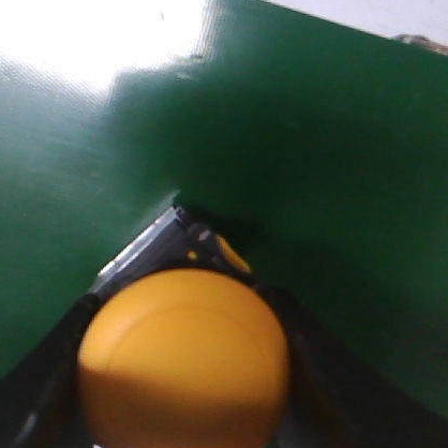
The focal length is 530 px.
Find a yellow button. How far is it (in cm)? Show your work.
Location: (183, 372)
Edges: (79, 363), (287, 363)
Size in pixels = 287 - 79 = 208 px
True size ≈ 3.5 cm
Depth = focal length * true size / size in pixels = 530 * 3.5 / 208 = 8.9 cm
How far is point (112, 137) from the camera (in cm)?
15.8
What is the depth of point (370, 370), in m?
0.082
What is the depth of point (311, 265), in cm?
16.3
